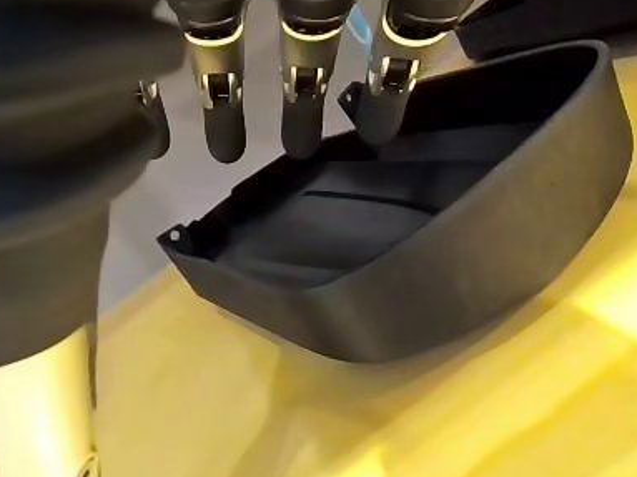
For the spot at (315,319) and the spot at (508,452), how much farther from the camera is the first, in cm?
Roughly 2.4 centimetres.
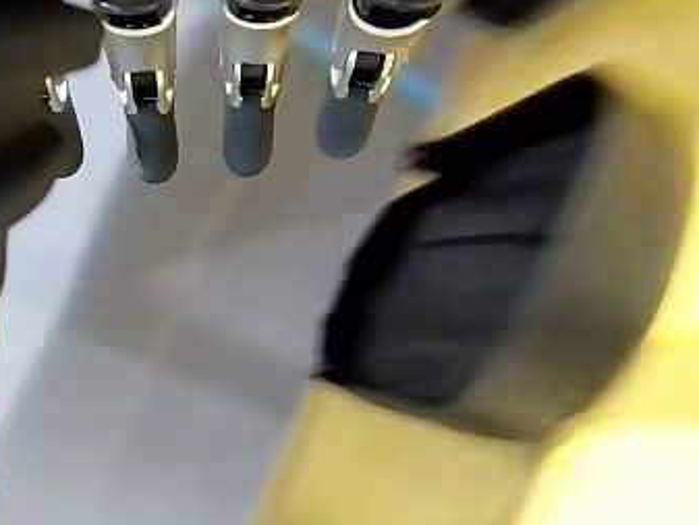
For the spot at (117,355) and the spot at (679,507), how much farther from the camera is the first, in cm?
Roughly 49.9 centimetres.
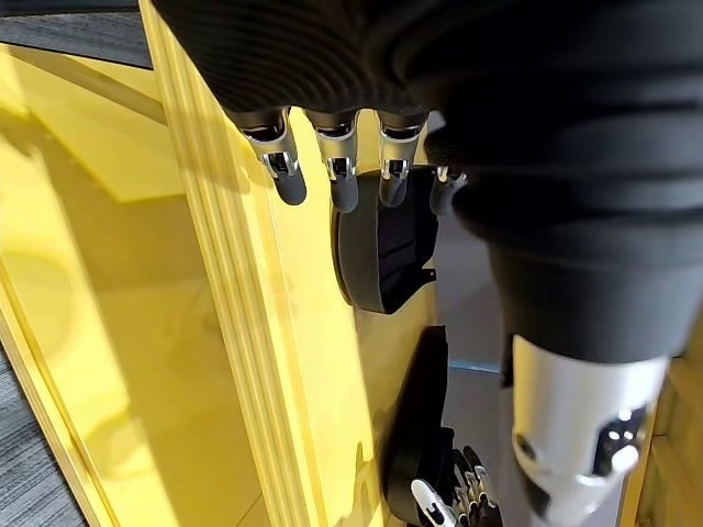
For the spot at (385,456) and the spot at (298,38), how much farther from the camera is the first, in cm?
Roughly 35.3 centimetres.
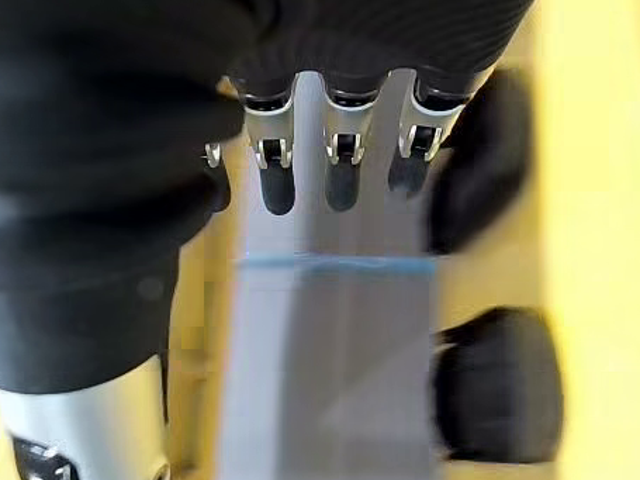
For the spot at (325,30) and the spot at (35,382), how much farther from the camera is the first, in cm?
Roughly 2.2 centimetres.
